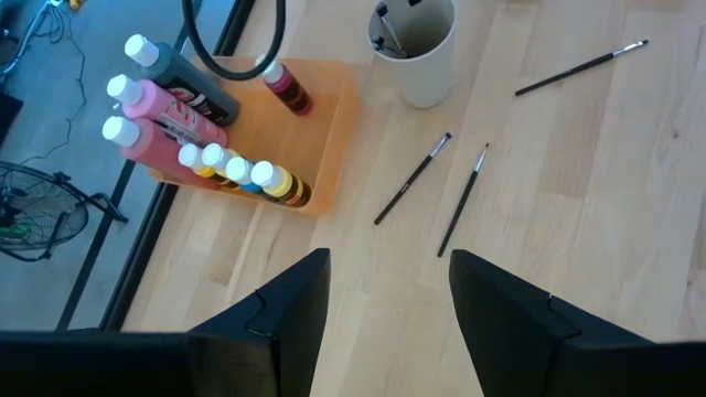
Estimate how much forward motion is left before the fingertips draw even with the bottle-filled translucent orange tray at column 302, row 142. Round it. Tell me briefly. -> The bottle-filled translucent orange tray is 39 centimeters ahead.
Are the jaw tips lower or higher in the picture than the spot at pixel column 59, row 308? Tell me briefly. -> The jaw tips are higher in the picture.
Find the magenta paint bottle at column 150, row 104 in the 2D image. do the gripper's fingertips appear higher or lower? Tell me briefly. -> The gripper's fingertips are lower in the 2D image.
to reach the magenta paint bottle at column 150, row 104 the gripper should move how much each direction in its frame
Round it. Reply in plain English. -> Looks like 25 centimeters to the left, 2 centimeters up and 32 centimeters forward.
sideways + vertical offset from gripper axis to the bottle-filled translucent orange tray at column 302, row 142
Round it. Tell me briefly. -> Shift 8 centimeters to the left and 4 centimeters down.
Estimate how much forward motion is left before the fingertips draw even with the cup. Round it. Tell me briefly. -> Close to 32 centimeters.
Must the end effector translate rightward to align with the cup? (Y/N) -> Y
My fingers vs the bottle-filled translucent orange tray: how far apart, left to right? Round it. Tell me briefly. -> Probably 8 centimeters to the left.
